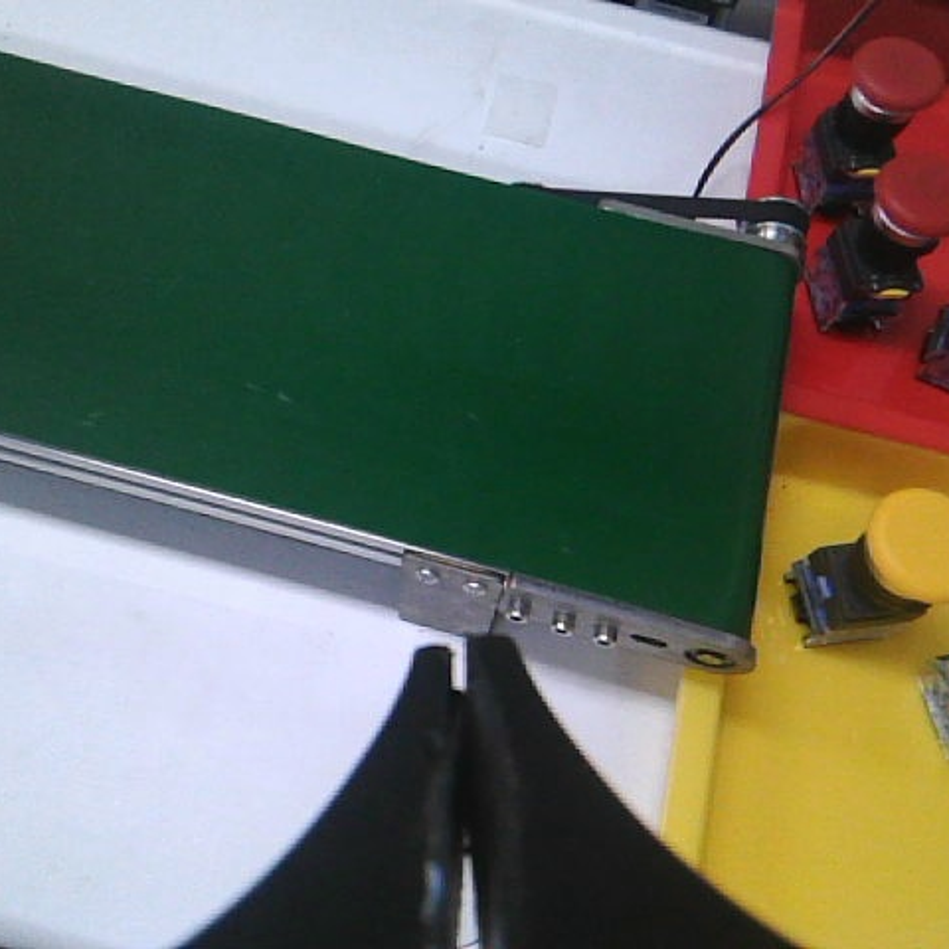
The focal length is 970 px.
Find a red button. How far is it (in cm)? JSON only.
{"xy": [900, 78], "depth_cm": 39.5}
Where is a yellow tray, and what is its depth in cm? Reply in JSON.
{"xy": [829, 815], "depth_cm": 34.4}
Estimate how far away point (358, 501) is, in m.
0.31
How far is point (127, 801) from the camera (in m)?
0.33
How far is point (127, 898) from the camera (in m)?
0.32
